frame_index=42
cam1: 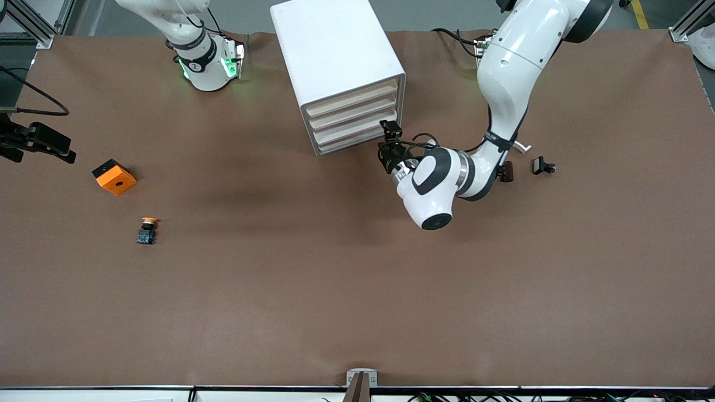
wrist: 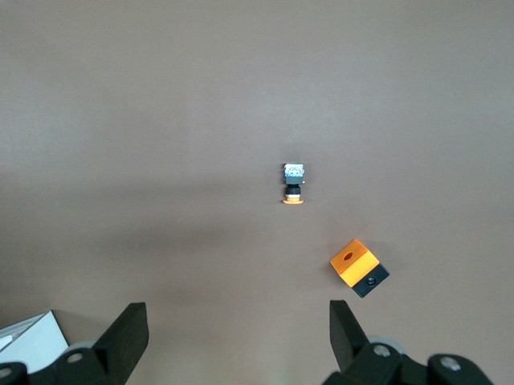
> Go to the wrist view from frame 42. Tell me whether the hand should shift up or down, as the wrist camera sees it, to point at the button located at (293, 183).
up
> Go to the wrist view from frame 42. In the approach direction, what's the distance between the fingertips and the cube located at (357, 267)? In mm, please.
386
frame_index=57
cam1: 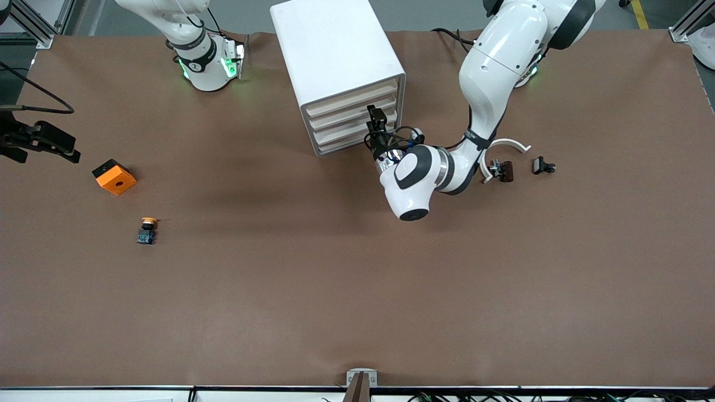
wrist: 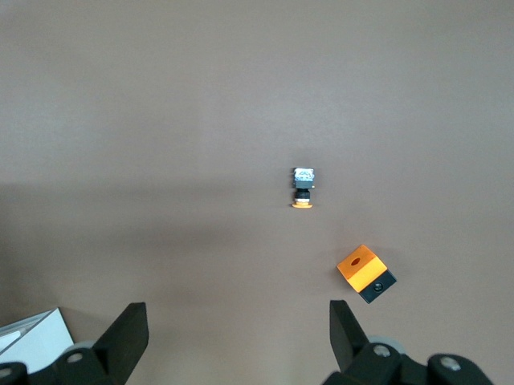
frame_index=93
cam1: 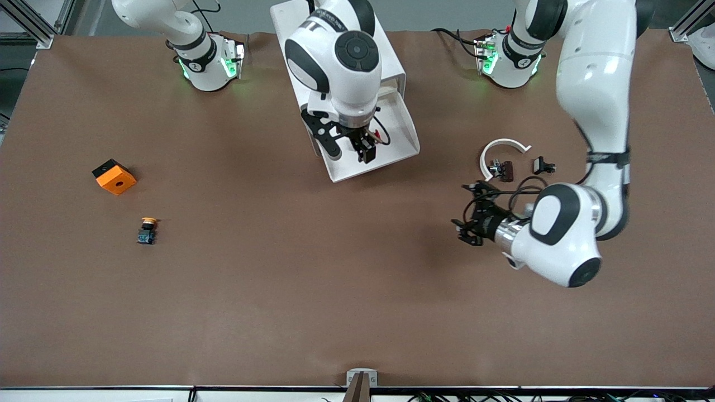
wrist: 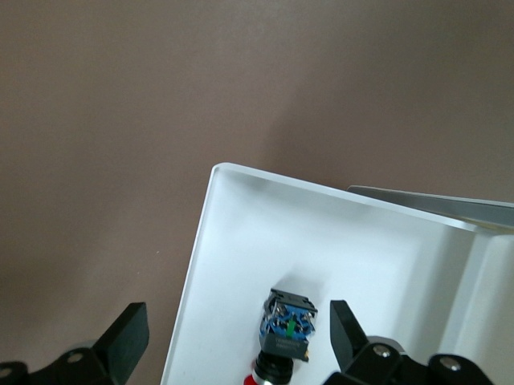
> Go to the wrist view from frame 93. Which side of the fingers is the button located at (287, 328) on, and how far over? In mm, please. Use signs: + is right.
+32
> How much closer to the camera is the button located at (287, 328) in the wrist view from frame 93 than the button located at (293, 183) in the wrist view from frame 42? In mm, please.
359
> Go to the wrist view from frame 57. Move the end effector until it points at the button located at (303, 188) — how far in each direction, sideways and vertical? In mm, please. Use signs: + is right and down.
(+98, -19)
